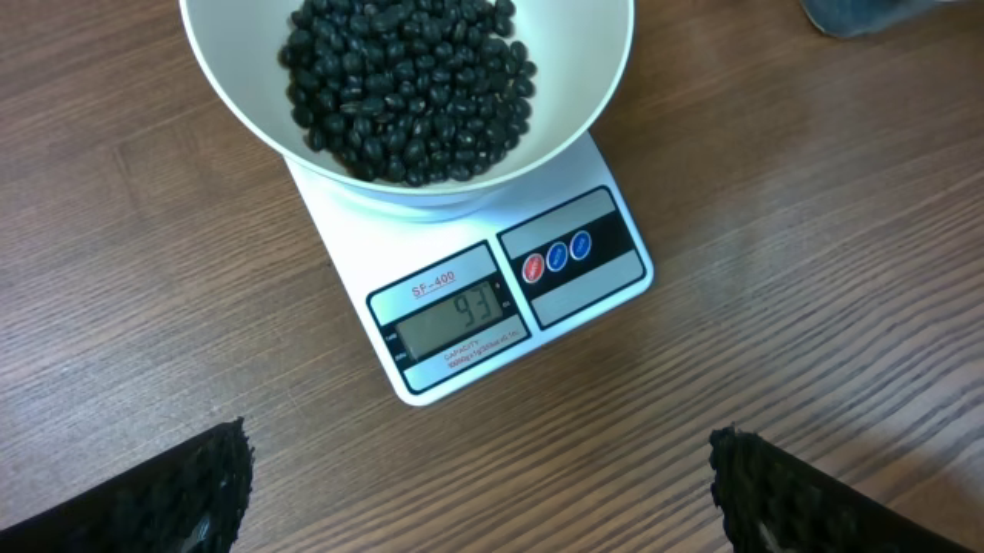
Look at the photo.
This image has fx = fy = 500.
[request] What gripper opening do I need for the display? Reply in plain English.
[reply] I'd estimate 20 millimetres.
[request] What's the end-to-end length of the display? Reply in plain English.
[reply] 51 millimetres or so.
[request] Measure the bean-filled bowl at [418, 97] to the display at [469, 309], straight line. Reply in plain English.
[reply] Just about 106 millimetres.
